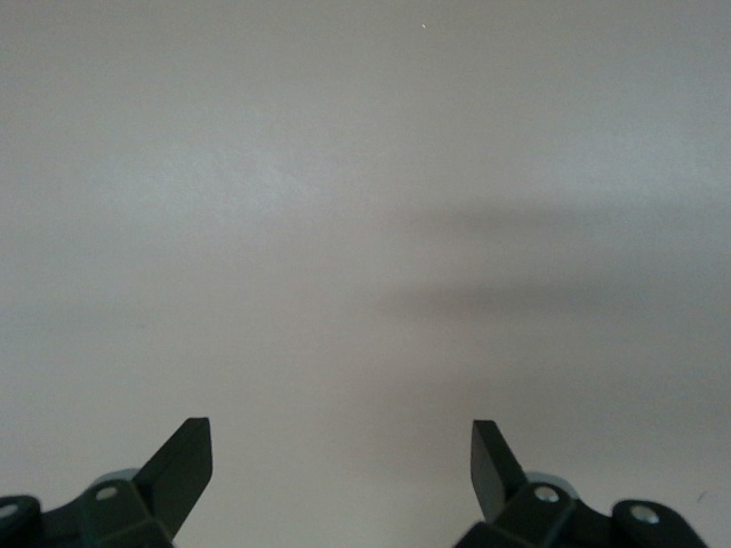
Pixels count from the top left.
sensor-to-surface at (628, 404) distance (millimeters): 537
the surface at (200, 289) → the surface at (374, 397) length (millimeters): 252
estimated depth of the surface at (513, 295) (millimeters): 518
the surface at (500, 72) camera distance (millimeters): 473
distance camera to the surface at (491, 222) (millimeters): 502
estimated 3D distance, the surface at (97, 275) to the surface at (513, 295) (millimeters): 503
